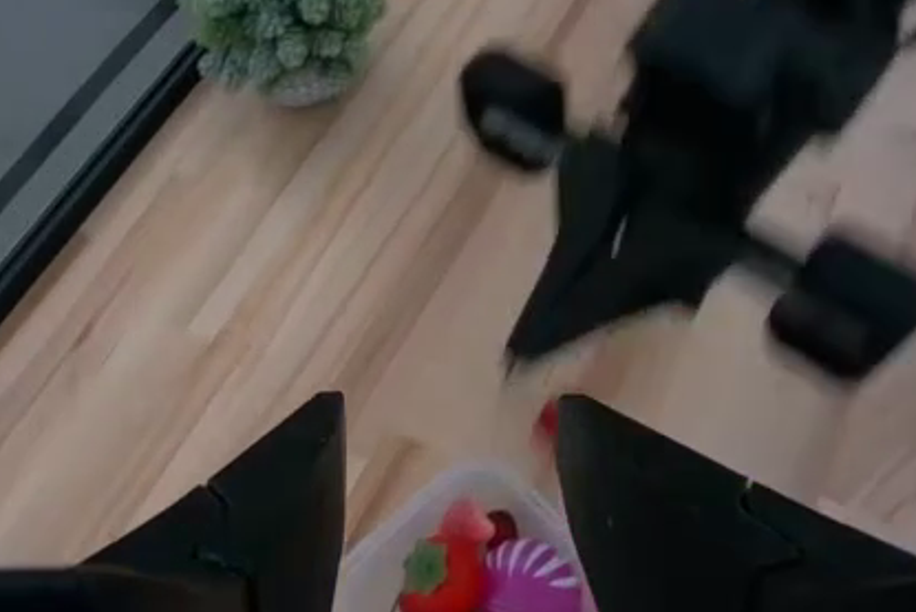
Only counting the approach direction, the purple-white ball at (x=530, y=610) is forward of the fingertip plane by 7.0 inches.
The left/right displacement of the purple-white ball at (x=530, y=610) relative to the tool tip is 2.3 inches right.
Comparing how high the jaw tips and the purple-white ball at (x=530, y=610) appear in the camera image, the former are higher.
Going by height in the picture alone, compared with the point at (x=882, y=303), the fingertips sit lower.
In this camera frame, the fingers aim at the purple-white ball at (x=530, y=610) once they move down.
